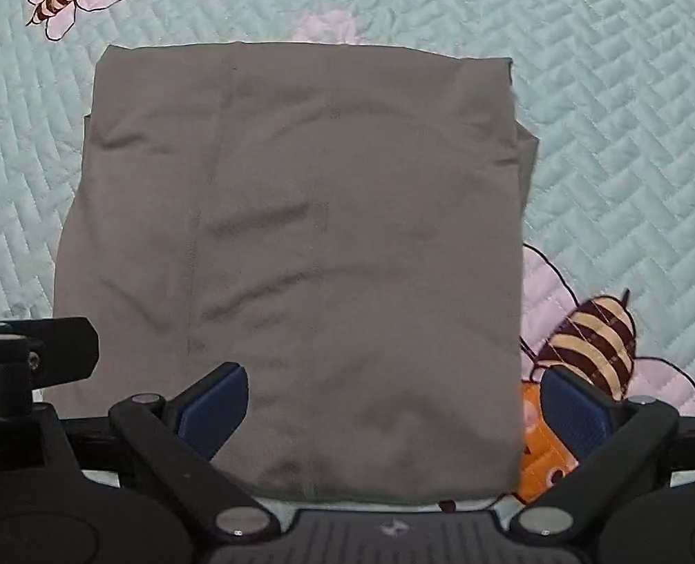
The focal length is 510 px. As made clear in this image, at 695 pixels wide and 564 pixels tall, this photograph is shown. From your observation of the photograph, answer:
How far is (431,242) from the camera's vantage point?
0.244m

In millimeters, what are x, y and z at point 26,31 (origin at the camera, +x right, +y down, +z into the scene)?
(-289, -210, 349)

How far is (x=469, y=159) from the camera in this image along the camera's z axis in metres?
0.253

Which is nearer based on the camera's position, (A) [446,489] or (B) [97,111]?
(A) [446,489]

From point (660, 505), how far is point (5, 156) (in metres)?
0.410

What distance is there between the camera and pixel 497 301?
238mm

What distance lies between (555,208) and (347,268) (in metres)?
0.118

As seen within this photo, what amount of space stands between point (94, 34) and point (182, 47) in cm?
11.2

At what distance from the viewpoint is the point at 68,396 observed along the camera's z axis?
24.8cm

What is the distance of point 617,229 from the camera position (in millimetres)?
252

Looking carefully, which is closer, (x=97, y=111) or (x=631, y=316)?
(x=631, y=316)

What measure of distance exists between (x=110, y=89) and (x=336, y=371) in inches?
8.76

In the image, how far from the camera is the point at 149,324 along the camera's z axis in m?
0.248

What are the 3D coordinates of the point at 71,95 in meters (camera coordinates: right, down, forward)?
(-0.203, -0.130, 0.318)

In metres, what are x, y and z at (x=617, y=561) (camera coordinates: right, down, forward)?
(0.030, 0.033, 0.047)

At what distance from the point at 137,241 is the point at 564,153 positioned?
0.787 ft

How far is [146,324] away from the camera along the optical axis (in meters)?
0.249

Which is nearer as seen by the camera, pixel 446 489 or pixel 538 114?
pixel 446 489

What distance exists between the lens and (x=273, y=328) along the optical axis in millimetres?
239

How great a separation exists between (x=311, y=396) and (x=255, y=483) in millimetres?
50

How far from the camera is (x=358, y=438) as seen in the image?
224 millimetres
